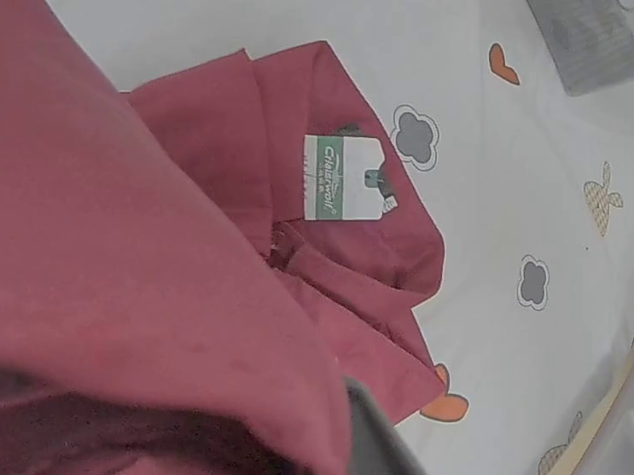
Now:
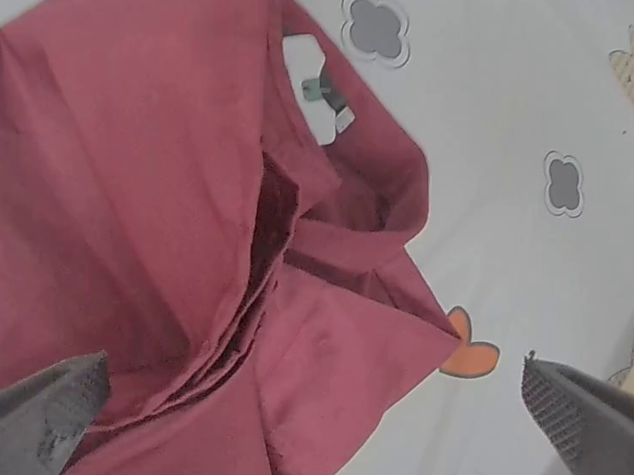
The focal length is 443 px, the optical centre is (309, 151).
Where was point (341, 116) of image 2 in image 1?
[387, 201]
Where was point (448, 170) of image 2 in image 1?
[453, 256]
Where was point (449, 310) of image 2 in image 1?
[435, 365]
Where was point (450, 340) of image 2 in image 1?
[438, 383]
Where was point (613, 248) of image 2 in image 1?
[566, 341]
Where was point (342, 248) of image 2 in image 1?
[381, 297]
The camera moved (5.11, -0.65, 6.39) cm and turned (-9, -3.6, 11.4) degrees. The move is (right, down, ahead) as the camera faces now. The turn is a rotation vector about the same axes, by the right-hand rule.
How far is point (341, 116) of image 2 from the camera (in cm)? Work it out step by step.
Same point in image 1: (387, 201)
Lens distortion: small
Corrected for the turn = (387, 201) rotated by (9, 3.6, -11.4) degrees = (417, 112)
Shift in x = 417 - 341 = 76 px
Pixels from centre = 417 - 309 = 108 px
Depth = (focal length * move right - pixels from centre * move ahead) / shift = (443 * 5.11 - 108 * 6.39) / 76 = (2263.73 - 690.12) / 76 = 1573.61 / 76 = 20.7 cm
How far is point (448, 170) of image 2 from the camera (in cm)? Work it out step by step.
Same point in image 1: (453, 256)
Lens distortion: small
Corrected for the turn = (453, 256) rotated by (9, 3.6, -11.4) degrees = (492, 153)
Shift in x = 492 - 448 = 44 px
Pixels from centre = 492 - 309 = 183 px
Depth = (focal length * move right - pixels from centre * move ahead) / shift = (443 * 5.11 - 183 * 6.39) / 44 = (2263.73 - 1169.37) / 44 = 1094.36 / 44 = 24.9 cm
